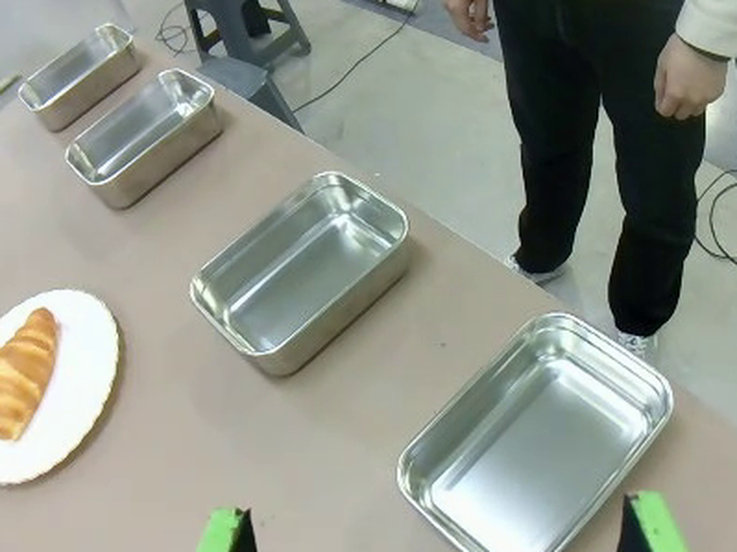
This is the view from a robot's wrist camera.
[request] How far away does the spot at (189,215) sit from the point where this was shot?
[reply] It's about 725 mm away.
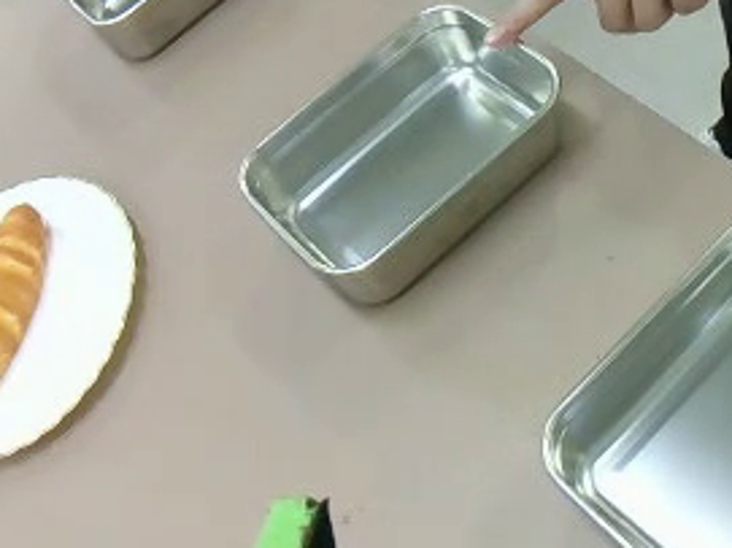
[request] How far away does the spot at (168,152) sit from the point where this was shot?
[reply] It's about 711 mm away.
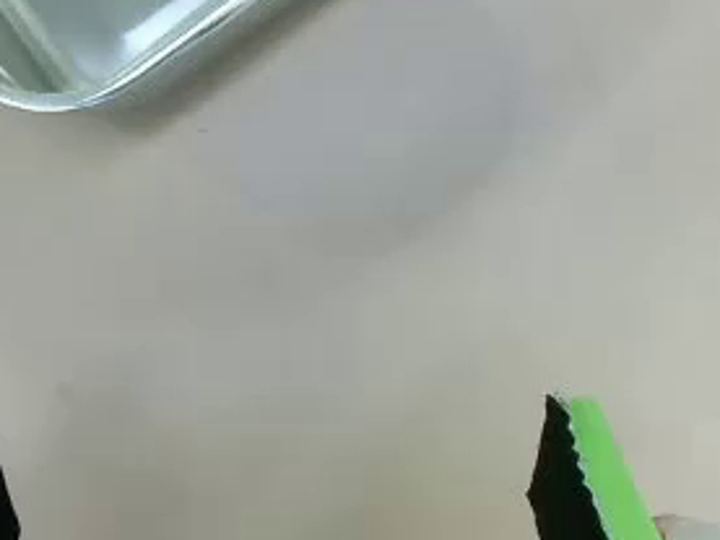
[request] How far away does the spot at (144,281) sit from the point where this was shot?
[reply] It's about 238 mm away.
